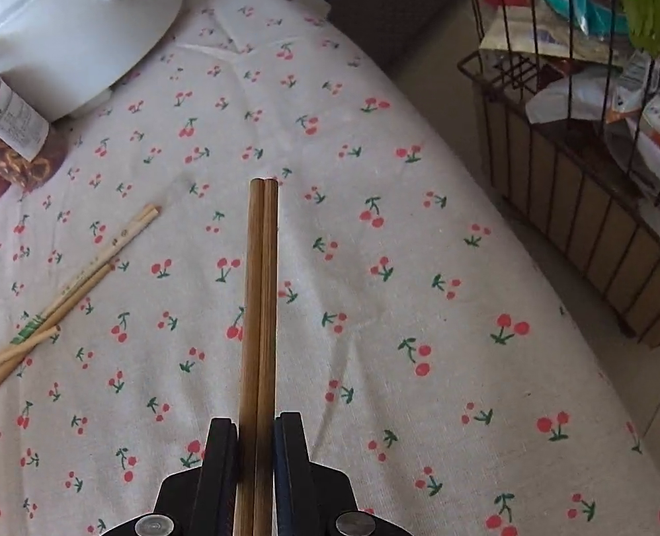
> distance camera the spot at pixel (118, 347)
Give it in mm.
251mm
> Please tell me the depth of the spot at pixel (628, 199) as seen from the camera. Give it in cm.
32.4cm
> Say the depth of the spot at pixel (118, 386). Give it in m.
0.240m
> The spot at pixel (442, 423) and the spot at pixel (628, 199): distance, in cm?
25.6cm
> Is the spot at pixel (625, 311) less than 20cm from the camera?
No
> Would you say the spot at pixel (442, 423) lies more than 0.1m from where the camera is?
Yes
